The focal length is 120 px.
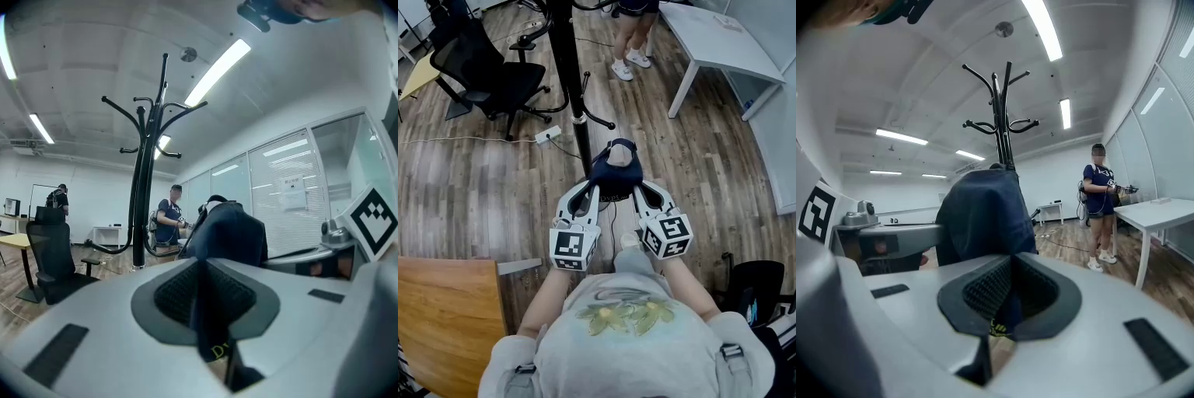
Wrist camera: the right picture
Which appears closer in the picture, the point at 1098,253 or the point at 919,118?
the point at 1098,253

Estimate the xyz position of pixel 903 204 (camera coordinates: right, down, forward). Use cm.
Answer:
(-442.6, 26.4, 505.7)

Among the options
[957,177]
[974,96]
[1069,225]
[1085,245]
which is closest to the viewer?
[1085,245]

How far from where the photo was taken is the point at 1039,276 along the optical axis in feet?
0.237

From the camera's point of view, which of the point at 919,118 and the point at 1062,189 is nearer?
the point at 919,118

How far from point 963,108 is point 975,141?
5.390ft

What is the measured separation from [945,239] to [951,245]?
11 mm

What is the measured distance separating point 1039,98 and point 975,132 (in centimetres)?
235.9

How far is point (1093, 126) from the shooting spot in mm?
2646

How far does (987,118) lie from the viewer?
3.230 meters

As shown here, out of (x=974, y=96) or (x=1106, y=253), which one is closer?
(x=1106, y=253)

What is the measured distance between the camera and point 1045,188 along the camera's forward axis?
4137 mm

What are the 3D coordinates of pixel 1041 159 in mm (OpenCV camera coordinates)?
(1787, -1549, 4200)

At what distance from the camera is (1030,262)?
0.086 metres

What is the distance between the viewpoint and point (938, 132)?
3.451 meters

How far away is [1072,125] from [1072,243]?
11.777 feet

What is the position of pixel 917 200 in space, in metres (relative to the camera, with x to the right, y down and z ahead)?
(-3.968, 0.077, 5.516)

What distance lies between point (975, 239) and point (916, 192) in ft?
22.160

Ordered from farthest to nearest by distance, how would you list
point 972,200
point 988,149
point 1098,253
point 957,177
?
point 957,177 > point 988,149 > point 1098,253 > point 972,200

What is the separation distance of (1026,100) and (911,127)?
11.439 feet

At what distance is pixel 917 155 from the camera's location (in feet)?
14.346

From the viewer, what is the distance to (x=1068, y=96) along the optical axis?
2.105m

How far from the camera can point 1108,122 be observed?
1.906m
